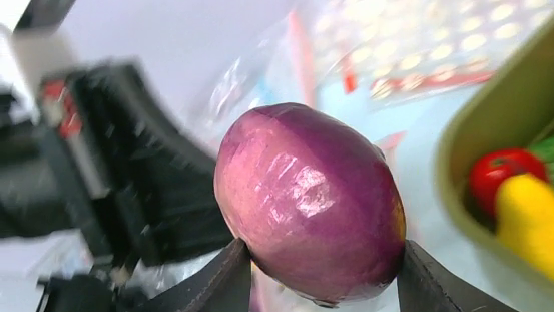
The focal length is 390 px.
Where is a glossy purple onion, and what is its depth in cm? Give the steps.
Location: (306, 189)
Edge pixels: (270, 275), (354, 131)
Size in the image = √((354 − 270)² + (275 − 131)²) = 167 px
Real size ≈ 6.2 cm
Distance from the camera = focal length × real size / size in the image = 390 × 6.2 / 167 = 14.5 cm
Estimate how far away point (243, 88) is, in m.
0.742
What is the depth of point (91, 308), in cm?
44.1
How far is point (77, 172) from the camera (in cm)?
18.5
